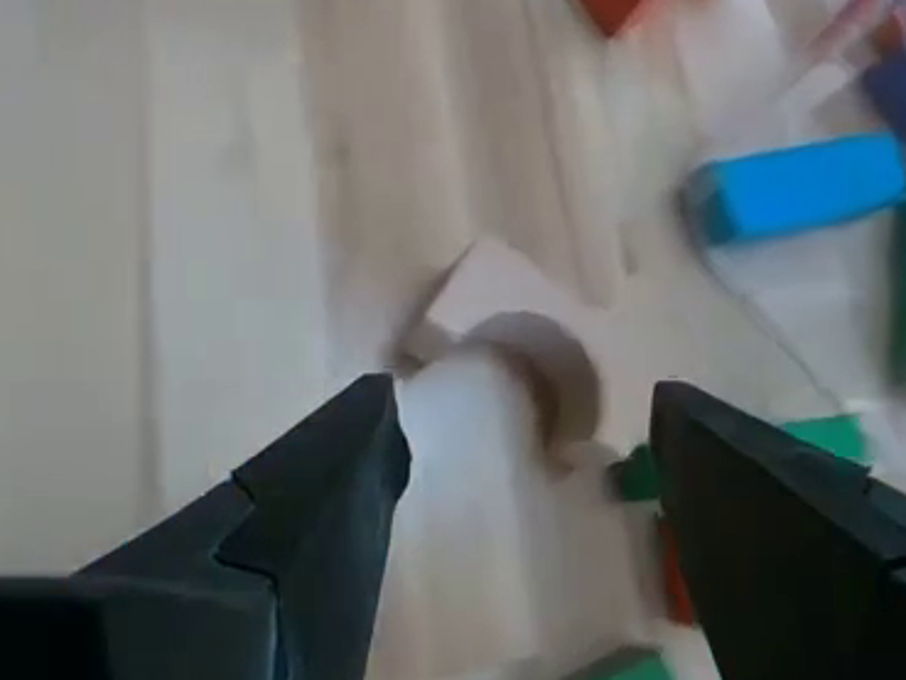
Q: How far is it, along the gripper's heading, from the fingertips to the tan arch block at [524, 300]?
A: Measured along the approach axis, the fingertips are short of the tan arch block at [524, 300] by 8.7 cm.
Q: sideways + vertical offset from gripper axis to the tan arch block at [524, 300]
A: To center the tan arch block at [524, 300] on the tool axis, the gripper moves 0.6 cm right and 2.0 cm down.
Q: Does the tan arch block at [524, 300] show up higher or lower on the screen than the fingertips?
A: The tan arch block at [524, 300] is higher in the frame.
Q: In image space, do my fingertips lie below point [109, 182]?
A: Yes.
